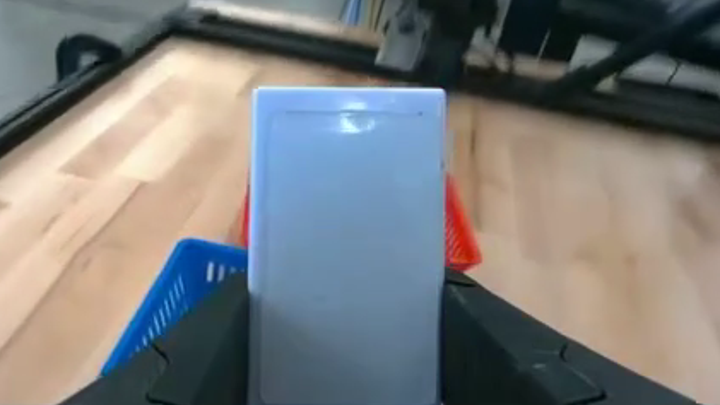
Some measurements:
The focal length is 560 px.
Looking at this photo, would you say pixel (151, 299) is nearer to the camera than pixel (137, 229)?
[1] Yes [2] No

1

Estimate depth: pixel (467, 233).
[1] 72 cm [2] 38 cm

2

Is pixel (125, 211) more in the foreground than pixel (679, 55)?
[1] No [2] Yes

2

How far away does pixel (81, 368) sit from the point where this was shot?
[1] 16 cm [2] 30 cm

2

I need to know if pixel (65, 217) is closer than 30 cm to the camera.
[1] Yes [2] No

2

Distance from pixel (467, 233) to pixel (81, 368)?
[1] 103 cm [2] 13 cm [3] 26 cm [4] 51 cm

3

